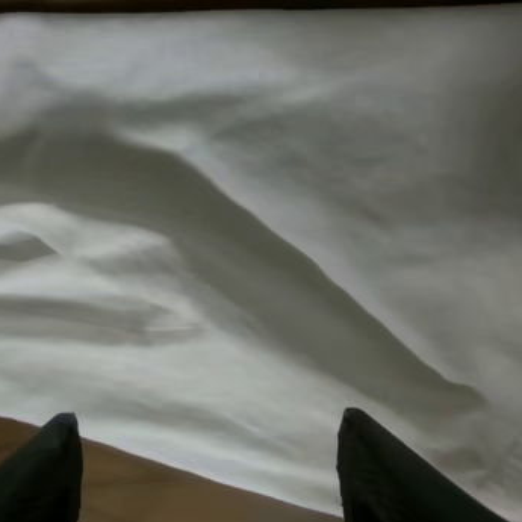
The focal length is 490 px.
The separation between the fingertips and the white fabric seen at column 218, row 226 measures 9 cm.
